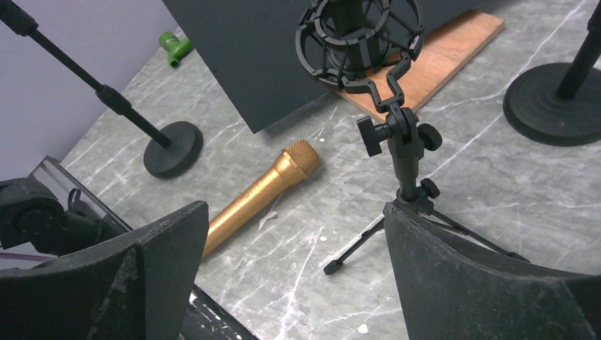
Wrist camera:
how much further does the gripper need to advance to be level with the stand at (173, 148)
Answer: 27.0 centimetres
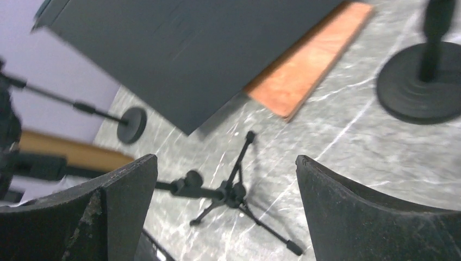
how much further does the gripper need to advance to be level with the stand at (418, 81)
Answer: 14.9 centimetres
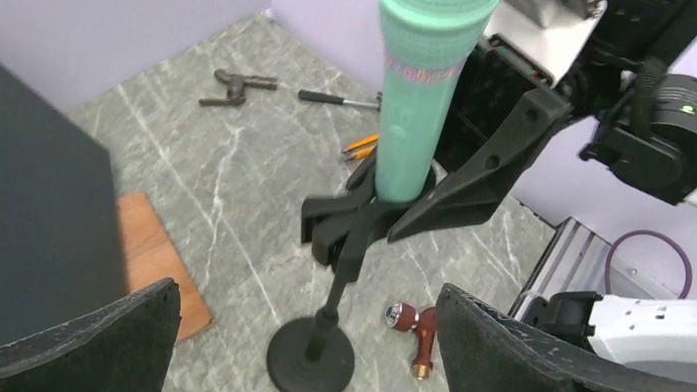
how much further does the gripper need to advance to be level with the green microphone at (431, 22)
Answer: 7.7 centimetres
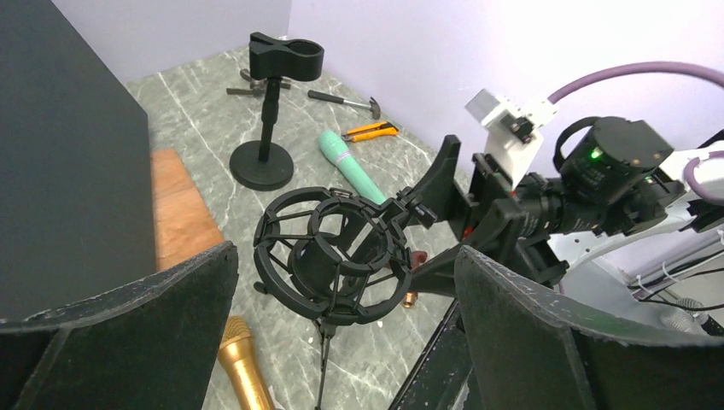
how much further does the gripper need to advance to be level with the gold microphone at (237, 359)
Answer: 4.8 centimetres
